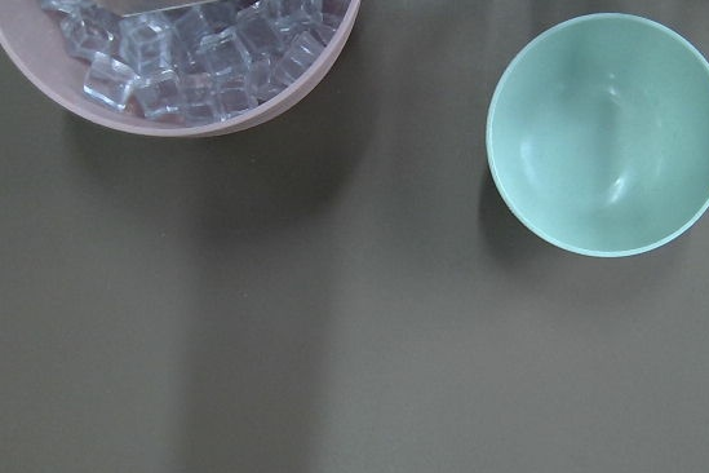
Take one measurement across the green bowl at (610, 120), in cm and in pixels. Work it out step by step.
Actual size ≈ 13.6 cm
Edges: (608, 14), (608, 256)
Apparent size = 256 − 14 = 242 px
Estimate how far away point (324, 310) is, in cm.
39.1
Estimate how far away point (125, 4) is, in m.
0.318
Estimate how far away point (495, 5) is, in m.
0.391
